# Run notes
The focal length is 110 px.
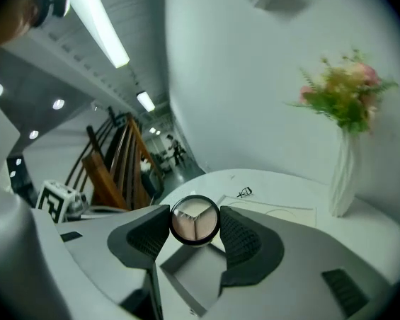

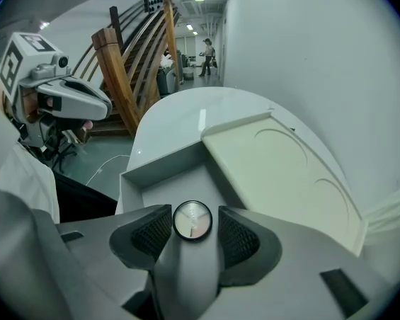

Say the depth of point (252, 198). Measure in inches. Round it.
4
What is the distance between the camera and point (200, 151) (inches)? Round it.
6
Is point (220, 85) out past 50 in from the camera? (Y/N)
Y
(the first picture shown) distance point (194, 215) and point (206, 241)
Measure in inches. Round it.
1
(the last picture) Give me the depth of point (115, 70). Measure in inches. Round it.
25
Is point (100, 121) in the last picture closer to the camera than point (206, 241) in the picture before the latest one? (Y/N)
N
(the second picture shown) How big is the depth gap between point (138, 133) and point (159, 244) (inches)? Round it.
7
